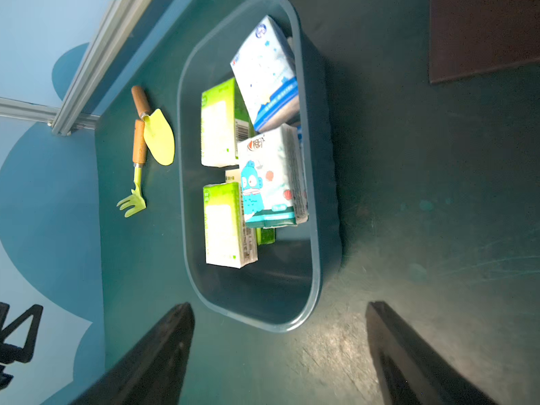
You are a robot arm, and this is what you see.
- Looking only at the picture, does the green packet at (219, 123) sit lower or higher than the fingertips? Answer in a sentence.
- The green packet at (219, 123) is higher in the picture.
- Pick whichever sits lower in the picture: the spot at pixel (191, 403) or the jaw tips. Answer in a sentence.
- In the picture, the spot at pixel (191, 403) appears lower than the jaw tips.
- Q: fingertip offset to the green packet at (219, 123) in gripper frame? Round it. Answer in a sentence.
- The three-part move needed to put the fingertips on the green packet at (219, 123) is 6 cm left, 4 cm up and 18 cm forward.
